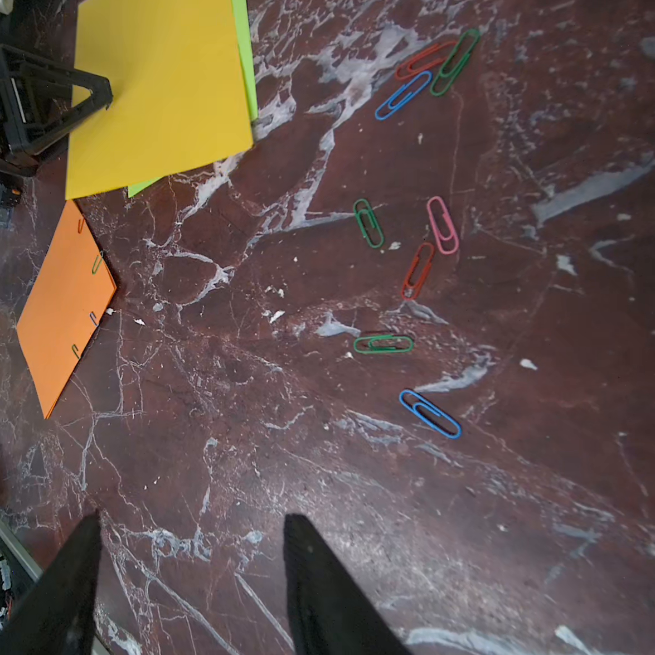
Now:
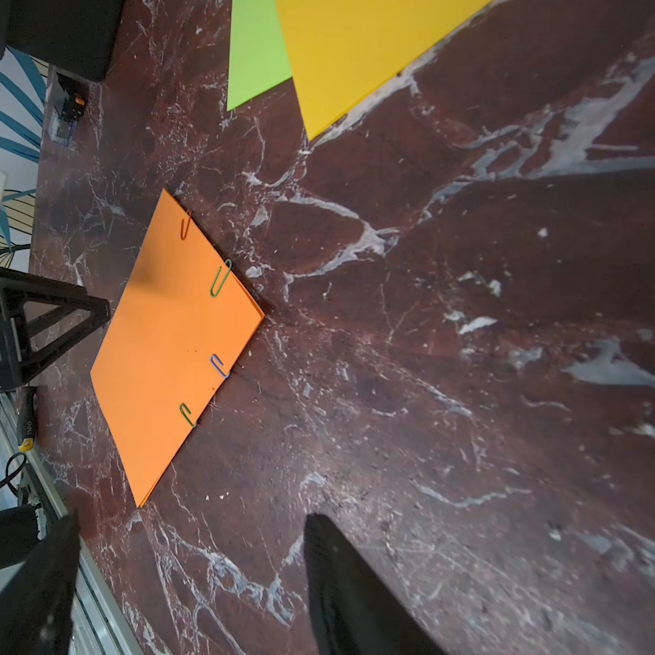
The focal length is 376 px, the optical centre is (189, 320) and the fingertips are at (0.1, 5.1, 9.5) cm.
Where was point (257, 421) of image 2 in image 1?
[172, 414]
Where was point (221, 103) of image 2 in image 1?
[124, 193]
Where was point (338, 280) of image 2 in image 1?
[207, 303]
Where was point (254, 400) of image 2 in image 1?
[168, 399]
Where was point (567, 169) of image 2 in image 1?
[299, 225]
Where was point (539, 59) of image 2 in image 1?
[280, 168]
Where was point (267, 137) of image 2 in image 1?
[156, 214]
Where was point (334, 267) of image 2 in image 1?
[204, 295]
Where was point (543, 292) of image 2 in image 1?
[300, 291]
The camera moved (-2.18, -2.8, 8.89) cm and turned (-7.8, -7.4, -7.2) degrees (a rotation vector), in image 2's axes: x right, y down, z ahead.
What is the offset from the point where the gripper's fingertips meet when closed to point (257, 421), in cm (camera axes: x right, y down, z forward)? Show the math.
In image 1: (172, 414)
Lens distortion: small
With the camera's turn undone = (172, 414) rotated by (7.8, 7.4, 7.2) degrees = (212, 361)
Disparity in y = 361 - 421 = -60 px
Pixels from centre = 361 - 320 = 41 px
Depth = (focal length * move down - pixels from centre * move ahead) / disparity = (376 * (-2.8) - 41 * 8.89) / (-60) = (-1052.8 - 364.49) / (-60) = -1417.29 / (-60) = 23.6 cm
Right of the camera ~ 4.3 cm
Down from the camera ~ 5.9 cm
Offset = (right, down, depth) - fingertips = (4.3, 5.9, 23.6) - (0.1, 5.1, 9.5) = (4.2, 0.8, 14.1) cm
Between the fingers? no
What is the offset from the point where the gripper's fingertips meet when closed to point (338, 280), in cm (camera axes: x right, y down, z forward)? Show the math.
In image 1: (207, 303)
Lens distortion: small
With the camera's turn undone = (207, 303) rotated by (7.8, 7.4, 7.2) degrees = (262, 256)
Disparity in x = 262 - 338 = -76 px
Pixels from centre = 262 - 189 = 73 px
Depth = (focal length * move right - pixels from centre * move ahead) / disparity = (376 * (-2.18) - 73 * 8.89) / (-76) = (-819.68 - 648.97) / (-76) = -1468.65 / (-76) = 19.3 cm
Right of the camera ~ 7.7 cm
Down from the camera ~ -1.9 cm
Offset = (right, down, depth) - fingertips = (7.7, -1.9, 19.3) - (0.1, 5.1, 9.5) = (7.6, -7.0, 9.8) cm
Between the fingers? no
